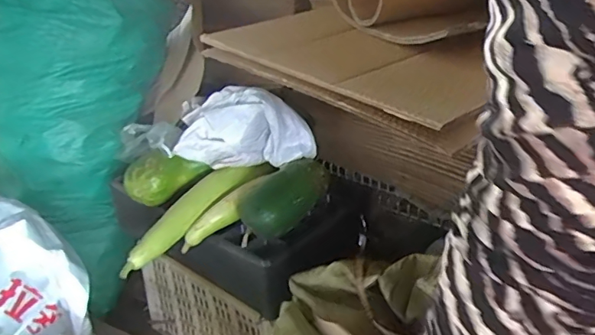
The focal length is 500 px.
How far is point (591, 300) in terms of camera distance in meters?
0.269

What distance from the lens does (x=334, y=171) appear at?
1.188 metres

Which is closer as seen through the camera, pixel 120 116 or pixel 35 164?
pixel 35 164

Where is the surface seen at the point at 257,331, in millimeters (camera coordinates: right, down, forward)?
(-79, 323, 990)

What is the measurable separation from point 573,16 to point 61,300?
2.754 ft

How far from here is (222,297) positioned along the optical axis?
99.8 centimetres

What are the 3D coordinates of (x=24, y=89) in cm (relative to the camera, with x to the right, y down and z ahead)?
(-59.9, -17.2, 110.5)

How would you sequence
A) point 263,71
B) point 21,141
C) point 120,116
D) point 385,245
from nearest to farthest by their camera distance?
1. point 263,71
2. point 21,141
3. point 120,116
4. point 385,245

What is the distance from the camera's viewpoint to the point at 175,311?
3.833 ft

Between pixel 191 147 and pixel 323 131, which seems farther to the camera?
pixel 323 131

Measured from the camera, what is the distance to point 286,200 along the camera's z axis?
2.939 ft

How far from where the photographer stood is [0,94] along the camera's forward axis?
3.561 ft

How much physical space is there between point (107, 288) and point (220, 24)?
0.721m

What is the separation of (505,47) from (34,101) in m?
1.138

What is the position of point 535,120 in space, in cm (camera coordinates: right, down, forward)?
(9.7, -1.9, 20.5)

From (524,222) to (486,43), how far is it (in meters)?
0.092

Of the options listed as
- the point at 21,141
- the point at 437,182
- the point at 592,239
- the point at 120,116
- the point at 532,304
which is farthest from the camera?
the point at 120,116

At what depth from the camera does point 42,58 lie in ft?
3.667

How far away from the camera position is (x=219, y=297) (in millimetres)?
1004

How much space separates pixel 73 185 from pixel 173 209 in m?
0.411

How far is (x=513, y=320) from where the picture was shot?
0.310m

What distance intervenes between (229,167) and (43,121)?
45.9cm
